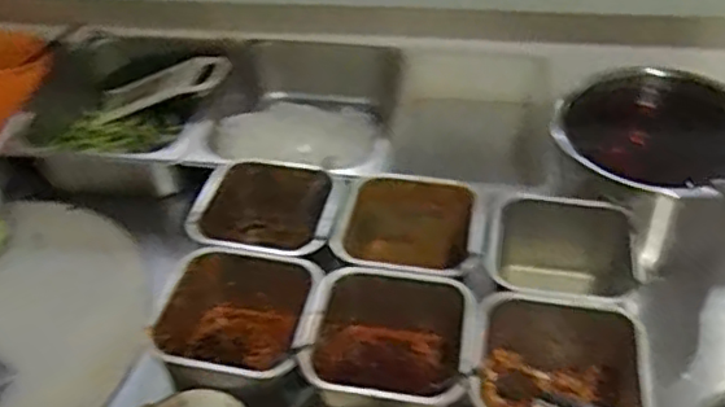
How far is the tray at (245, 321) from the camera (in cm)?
78.0
